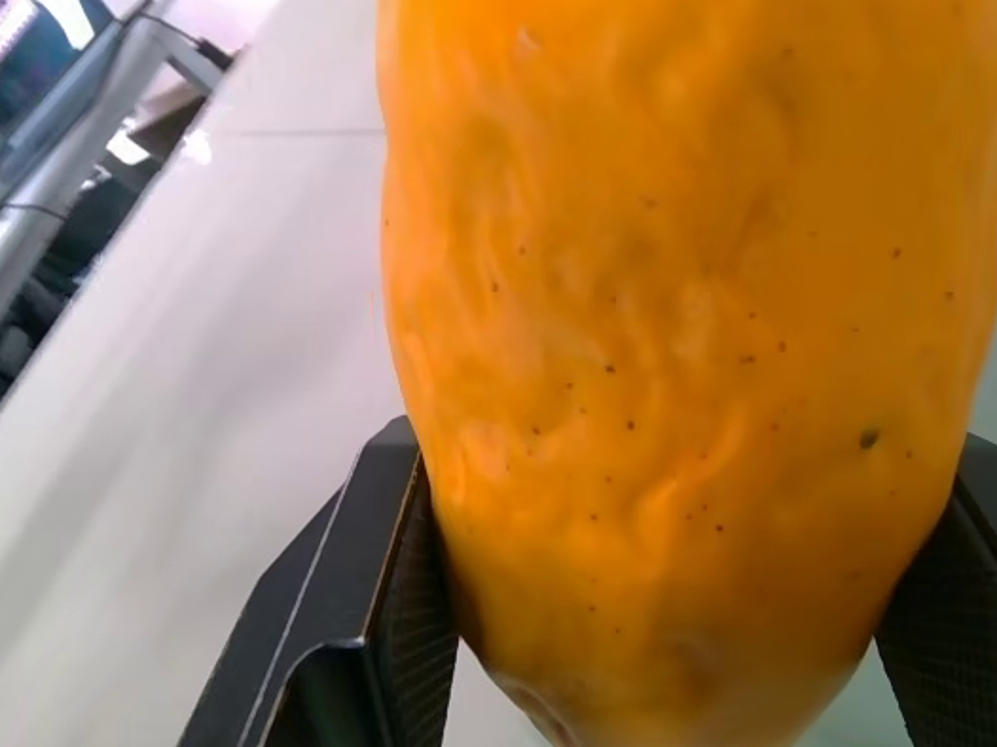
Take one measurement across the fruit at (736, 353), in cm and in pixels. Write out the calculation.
Physical span ≈ 4.9 cm
Edge pixels: (393, 353), (986, 353)
Span in pixels = 986 - 393 = 593 px
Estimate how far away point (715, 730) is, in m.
0.069
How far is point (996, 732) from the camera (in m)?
0.061
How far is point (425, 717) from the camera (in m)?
0.067
